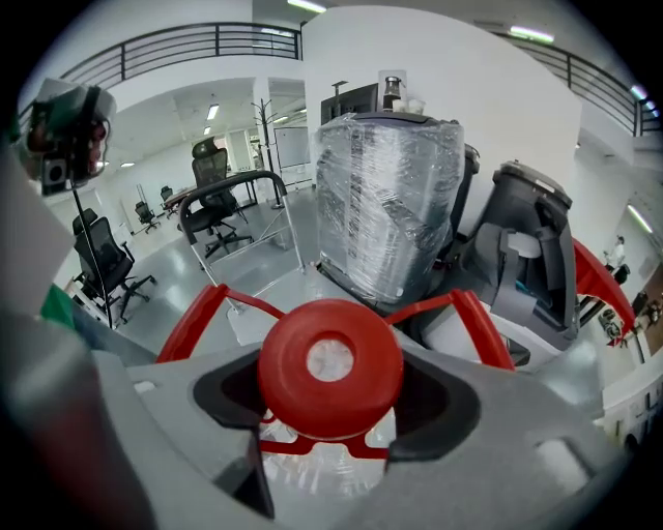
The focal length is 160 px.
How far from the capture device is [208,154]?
3.499 ft

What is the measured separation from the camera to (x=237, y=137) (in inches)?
179.74

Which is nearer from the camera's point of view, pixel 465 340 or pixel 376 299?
pixel 465 340

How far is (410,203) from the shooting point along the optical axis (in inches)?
19.78

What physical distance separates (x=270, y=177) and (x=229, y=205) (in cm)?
94.7

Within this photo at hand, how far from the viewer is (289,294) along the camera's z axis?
933 millimetres

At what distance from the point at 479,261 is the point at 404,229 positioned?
0.289m

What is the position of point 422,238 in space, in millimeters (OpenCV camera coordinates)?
(347, -119, 565)

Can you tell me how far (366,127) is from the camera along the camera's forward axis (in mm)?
430

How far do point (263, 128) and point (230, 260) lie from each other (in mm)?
2258

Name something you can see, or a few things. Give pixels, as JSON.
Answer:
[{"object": "cap", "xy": [328, 366]}, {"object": "red handle", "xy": [480, 324]}]

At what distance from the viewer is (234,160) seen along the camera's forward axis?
16.643ft

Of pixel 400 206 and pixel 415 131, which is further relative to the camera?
pixel 400 206

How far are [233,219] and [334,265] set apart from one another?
2.142m

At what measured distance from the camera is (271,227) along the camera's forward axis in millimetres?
1948

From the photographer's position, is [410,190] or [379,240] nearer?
[410,190]

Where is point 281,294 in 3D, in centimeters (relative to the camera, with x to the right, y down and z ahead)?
(-32.4, 15.9, 93.4)

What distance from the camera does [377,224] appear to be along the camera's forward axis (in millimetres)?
607
